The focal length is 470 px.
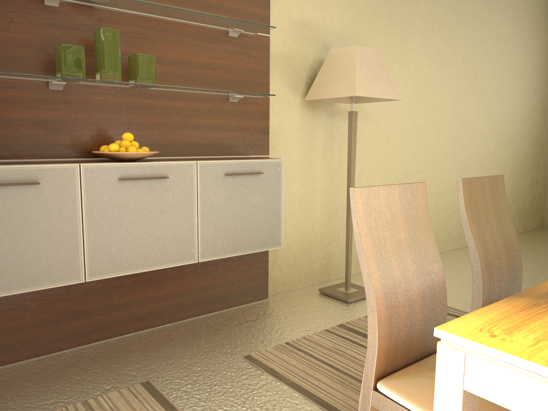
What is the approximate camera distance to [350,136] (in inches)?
135

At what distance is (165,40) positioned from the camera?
275 centimetres

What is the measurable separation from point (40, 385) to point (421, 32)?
4014 millimetres

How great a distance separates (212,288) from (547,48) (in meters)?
5.34

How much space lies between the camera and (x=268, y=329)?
2.91 meters

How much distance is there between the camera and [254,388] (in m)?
2.22

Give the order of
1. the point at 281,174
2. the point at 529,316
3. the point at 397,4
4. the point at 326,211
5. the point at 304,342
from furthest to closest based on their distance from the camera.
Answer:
the point at 397,4 > the point at 326,211 > the point at 281,174 > the point at 304,342 > the point at 529,316

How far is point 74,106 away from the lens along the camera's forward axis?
8.15 ft

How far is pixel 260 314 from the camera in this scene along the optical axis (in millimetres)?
3165

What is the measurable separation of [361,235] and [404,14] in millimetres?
3397

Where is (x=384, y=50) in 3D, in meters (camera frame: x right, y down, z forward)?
(0.94, -1.32, 4.02)

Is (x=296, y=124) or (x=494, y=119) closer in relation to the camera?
(x=296, y=124)

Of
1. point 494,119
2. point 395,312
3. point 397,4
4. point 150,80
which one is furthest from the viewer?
point 494,119

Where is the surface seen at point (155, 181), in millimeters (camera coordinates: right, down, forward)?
(-609, -123, 2447)

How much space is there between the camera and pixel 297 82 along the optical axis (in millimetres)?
3460

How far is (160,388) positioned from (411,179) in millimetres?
3090

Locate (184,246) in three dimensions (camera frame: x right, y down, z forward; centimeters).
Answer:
(-49, 23, 259)

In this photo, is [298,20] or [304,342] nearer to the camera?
[304,342]

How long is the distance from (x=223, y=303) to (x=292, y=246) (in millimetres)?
714

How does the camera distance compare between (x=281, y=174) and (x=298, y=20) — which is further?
(x=298, y=20)

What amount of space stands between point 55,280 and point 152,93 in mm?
1175

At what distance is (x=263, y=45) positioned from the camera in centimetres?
319

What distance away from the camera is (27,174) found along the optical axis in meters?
2.07
